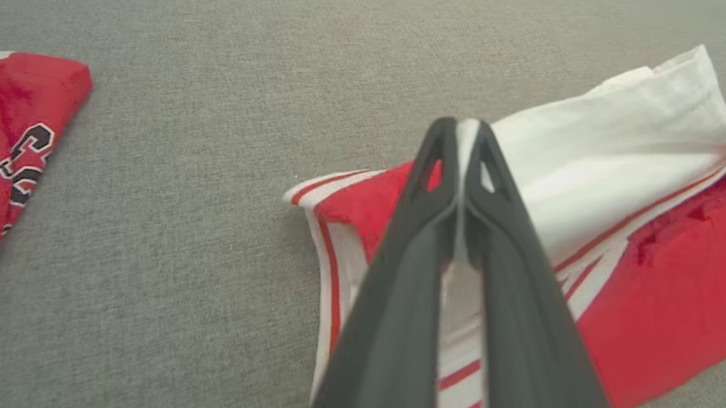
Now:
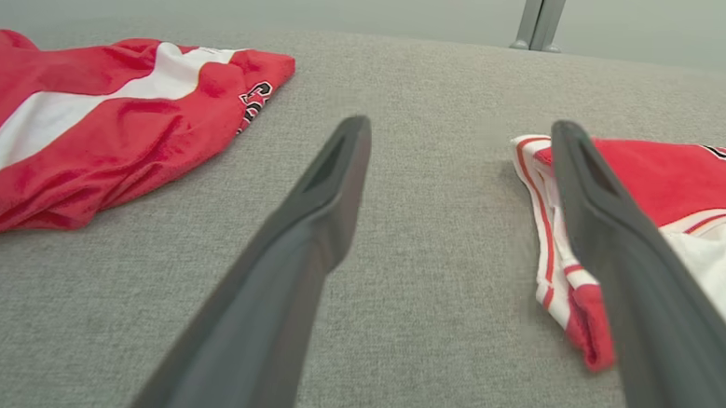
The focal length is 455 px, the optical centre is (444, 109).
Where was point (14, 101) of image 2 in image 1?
out of view
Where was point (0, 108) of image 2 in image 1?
out of view
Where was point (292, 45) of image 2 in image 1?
[87, 26]
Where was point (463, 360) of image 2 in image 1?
out of view
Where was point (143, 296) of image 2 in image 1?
out of view
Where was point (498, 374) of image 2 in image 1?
out of view
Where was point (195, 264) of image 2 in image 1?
out of view
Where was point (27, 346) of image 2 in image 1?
out of view
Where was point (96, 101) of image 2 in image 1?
out of view
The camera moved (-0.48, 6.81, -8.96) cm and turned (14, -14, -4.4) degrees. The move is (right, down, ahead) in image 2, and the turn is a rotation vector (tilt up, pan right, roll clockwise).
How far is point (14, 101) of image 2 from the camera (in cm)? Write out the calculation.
Match in image 1: out of view, so can't triangulate
Depth ≈ 22.1 cm
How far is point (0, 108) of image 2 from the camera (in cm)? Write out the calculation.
Match in image 1: out of view, so can't triangulate
Depth ≈ 21.6 cm
